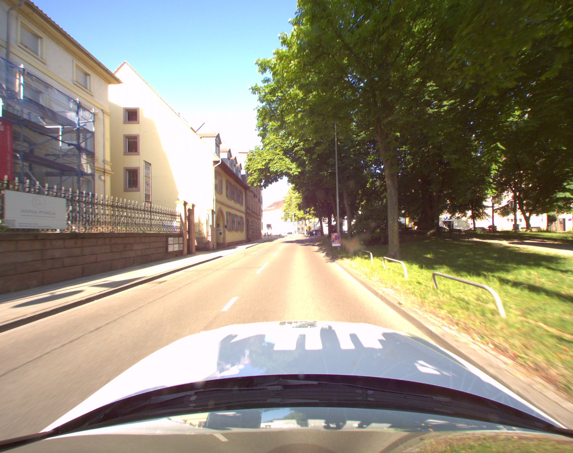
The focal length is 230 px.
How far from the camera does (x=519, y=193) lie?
81.8 ft

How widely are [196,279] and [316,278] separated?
400 cm

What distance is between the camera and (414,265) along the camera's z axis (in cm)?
746

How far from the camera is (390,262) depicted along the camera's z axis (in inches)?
339

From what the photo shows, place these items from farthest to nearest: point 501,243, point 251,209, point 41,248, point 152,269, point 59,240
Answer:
point 251,209
point 501,243
point 152,269
point 59,240
point 41,248

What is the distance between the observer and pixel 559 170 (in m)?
10.2

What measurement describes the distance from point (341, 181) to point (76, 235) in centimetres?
1615

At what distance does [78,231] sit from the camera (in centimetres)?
818

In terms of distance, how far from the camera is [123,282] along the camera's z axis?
7.37 metres

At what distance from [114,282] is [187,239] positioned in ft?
29.0

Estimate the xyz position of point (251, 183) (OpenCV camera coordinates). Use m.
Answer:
(-2.89, -3.54, 19.98)

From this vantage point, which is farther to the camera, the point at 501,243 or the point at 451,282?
the point at 501,243

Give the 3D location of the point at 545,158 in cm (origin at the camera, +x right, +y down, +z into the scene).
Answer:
(2271, -584, 1975)

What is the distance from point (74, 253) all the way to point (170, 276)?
293 centimetres

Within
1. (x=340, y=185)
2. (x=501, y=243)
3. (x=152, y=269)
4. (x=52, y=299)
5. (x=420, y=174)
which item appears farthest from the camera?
(x=420, y=174)

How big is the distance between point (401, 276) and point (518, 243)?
449 inches

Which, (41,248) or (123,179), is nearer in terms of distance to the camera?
(41,248)

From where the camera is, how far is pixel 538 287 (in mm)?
4657

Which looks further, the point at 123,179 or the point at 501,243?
the point at 123,179

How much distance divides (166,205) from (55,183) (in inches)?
436

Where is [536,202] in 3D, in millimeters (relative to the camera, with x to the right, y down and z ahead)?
(27007, -2571, 24214)

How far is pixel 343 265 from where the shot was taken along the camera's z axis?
363 inches

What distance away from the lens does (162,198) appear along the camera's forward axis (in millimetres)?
20762
